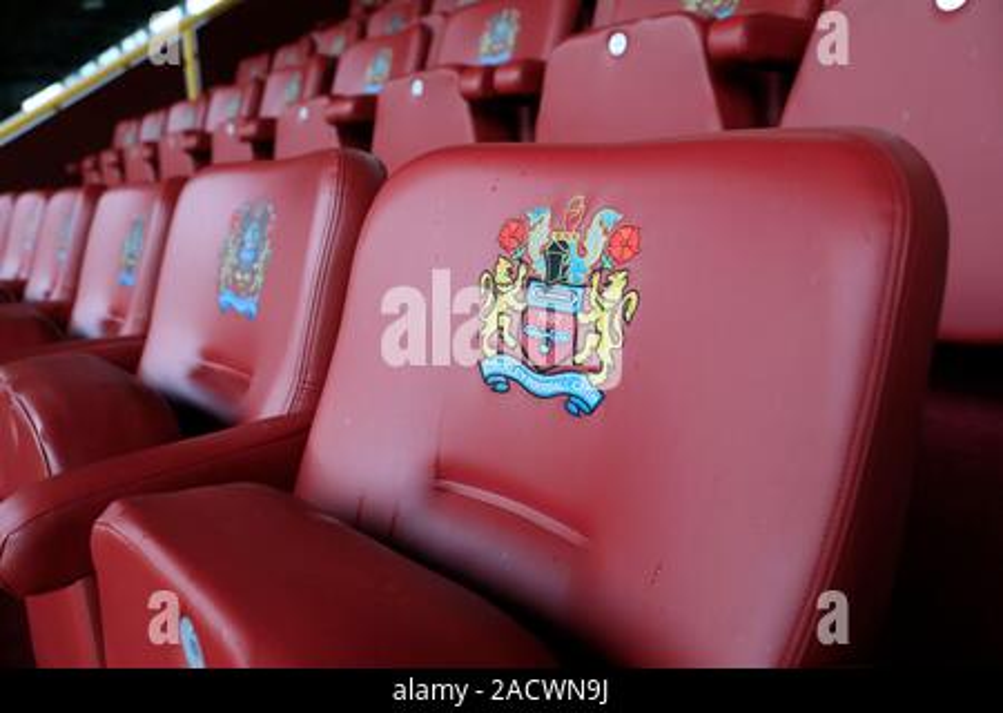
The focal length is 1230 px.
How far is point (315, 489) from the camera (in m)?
1.153
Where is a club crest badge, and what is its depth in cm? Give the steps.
Position in the image: (560, 306)
Endpoints: (540, 397), (582, 197)
Size in the image = sqrt((582 - 540)**2 + (397 - 197)**2) = 204 px
Real size ~ 15.8 cm
Depth = focal length * real size / size in the image = 1230 * 15.8 / 204 = 95.3 cm
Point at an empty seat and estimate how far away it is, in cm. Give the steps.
Position in the image: (580, 422)
Endpoints: (105, 636), (941, 261)
Size in the image = sqrt((941 - 105)**2 + (636 - 261)**2) = 916 px
Real size ~ 64.2 cm
Depth = focal length * real size / size in the image = 1230 * 64.2 / 916 = 86.2 cm
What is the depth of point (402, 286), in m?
1.124
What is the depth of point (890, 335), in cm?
74.8
